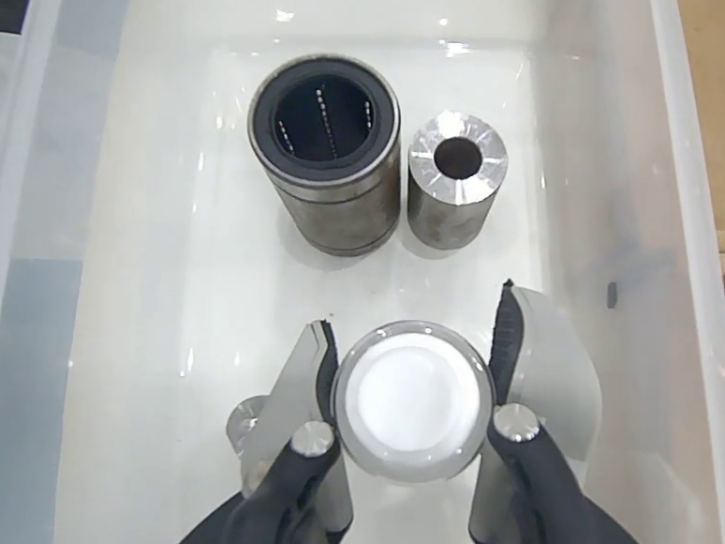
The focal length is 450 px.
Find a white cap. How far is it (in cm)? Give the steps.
Location: (406, 405)
Endpoints: (334, 402), (491, 402)
Size in pixels = 491 - 334 = 157 px
Actual size ~ 3.6 cm
Distance from the camera = focal length * actual size / size in pixels = 450 * 3.6 / 157 = 10.3 cm
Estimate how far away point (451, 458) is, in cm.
10.0
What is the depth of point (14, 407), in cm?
11.5
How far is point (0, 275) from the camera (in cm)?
11.1
